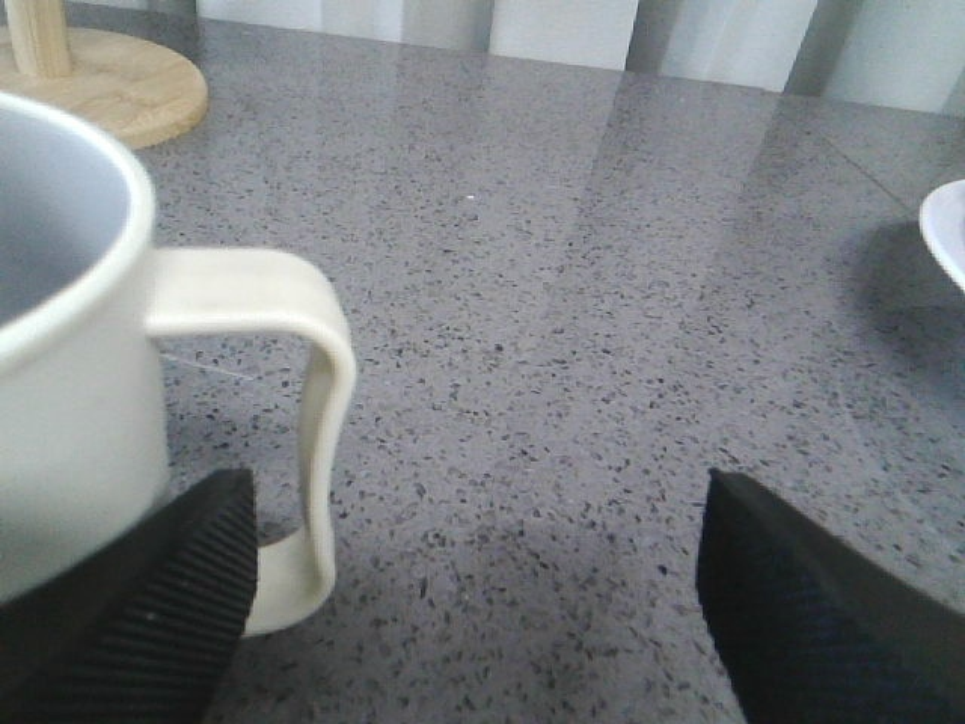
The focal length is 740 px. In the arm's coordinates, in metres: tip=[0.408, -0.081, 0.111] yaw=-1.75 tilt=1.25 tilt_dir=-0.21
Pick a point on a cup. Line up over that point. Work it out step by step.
Cup: at (92, 294)
Spot straight below the gripper: (469, 691)
Error right in the picture ≈ -0.045 m
Error up in the picture ≈ -0.011 m, after correcting for the viewing angle (in raw pixels, the point is above the landing spot)
Picture right, in the arm's axes = (cos(yaw), sin(yaw)) = (cos(-1.75), sin(-1.75)) = (-0.178, -0.984)
Picture up, in the arm's axes = (-sin(yaw), cos(yaw)) = (0.984, -0.178)
Move = error right × picture right + error up × picture up = -0.045 × (-0.178, -0.984) + (-0.011) × (0.984, -0.178) = (-0.003, 0.046) m
Goal = tip + move = (0.408, -0.081) + (-0.003, 0.046) = (0.405, -0.035) m
Distance to move = √((-0.003)² + 0.046²) = 0.046 m
Lined up before moving (within 0.02 m)? 0.046 ≥ 0.02, so no
